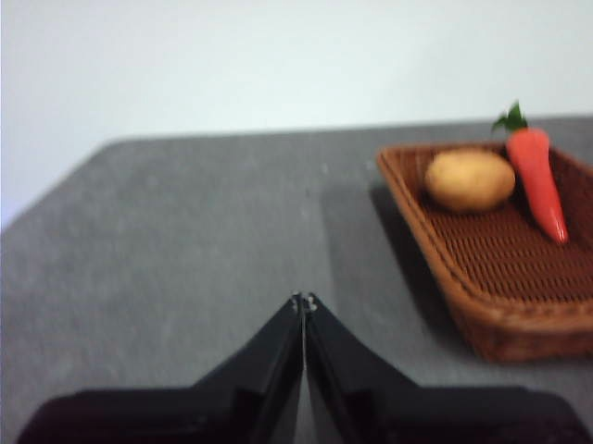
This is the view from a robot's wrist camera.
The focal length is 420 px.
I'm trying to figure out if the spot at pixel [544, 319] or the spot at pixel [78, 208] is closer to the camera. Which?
spot at pixel [544, 319]
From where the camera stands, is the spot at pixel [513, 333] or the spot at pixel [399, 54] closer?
spot at pixel [513, 333]
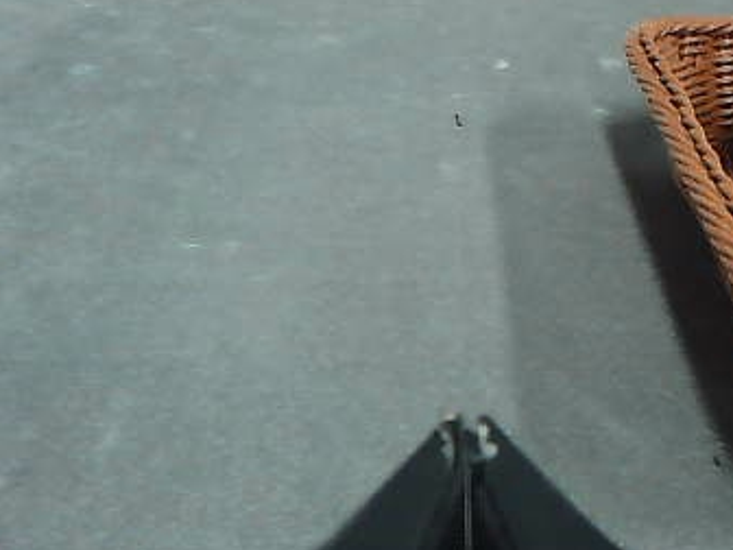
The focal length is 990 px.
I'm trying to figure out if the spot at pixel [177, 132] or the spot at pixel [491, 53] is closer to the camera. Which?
spot at pixel [177, 132]
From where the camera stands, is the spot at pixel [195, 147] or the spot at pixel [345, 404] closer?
spot at pixel [345, 404]
